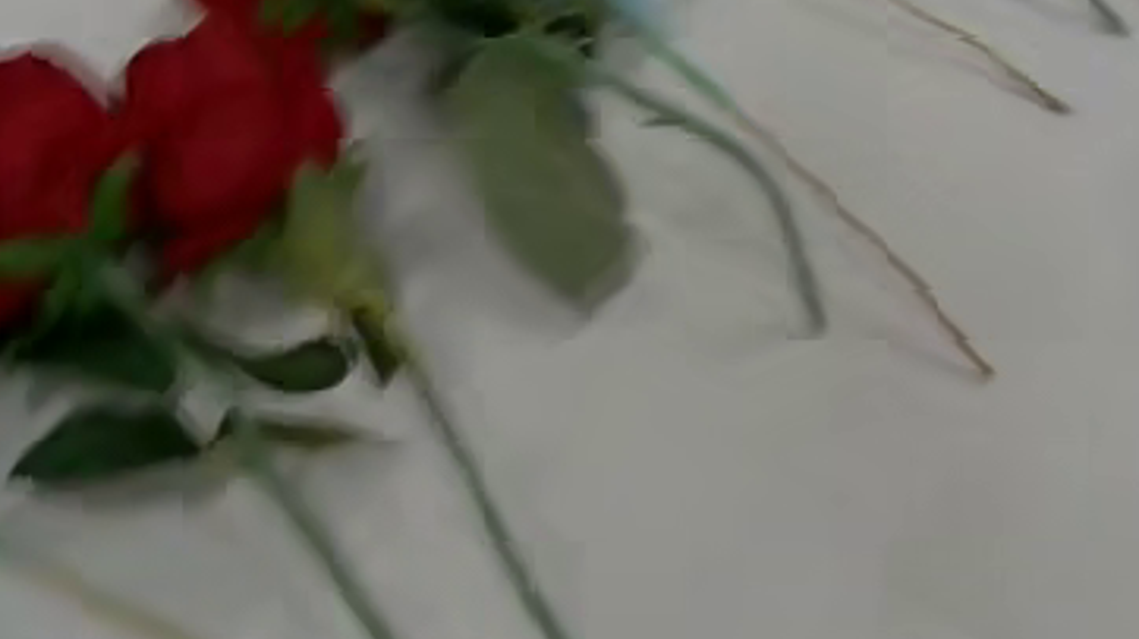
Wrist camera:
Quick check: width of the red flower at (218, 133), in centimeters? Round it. 6
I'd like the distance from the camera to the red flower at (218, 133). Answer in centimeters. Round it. 37
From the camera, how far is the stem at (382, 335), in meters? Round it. 0.36
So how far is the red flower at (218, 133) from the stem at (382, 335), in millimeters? 81
